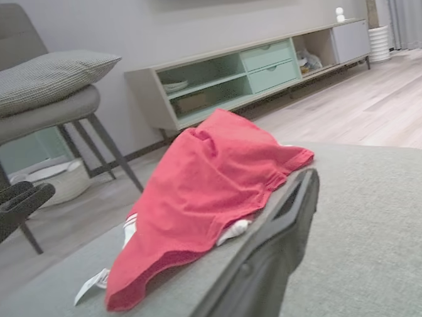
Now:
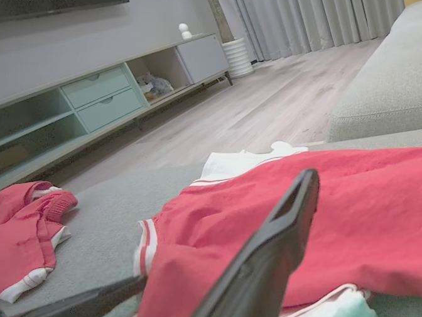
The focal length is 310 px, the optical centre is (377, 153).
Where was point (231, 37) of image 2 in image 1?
[377, 24]
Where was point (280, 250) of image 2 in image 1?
on the gripper
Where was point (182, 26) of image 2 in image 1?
[338, 9]
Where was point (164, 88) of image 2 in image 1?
[315, 64]
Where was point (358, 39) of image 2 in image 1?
out of view
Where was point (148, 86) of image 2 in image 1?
[303, 61]
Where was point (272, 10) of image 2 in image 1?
[418, 0]
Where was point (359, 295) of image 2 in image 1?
out of view
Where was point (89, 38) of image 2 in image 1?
[266, 13]
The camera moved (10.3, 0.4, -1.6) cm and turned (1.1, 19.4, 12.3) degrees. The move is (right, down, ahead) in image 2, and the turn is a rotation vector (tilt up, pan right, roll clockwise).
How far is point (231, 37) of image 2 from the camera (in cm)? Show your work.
Match in image 1: (377, 24)
Lens distortion: small
Without the rotation = (377, 24) rotated by (-1.1, -19.4, -12.3) degrees = (239, 36)
Parallax in x = 239 - 231 = 8 px, too small to triangulate
Depth ~ 315.3 cm
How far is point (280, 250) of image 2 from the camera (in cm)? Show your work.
Match in image 1: it moves with the camera, so can't triangulate
Depth ~ 7.6 cm
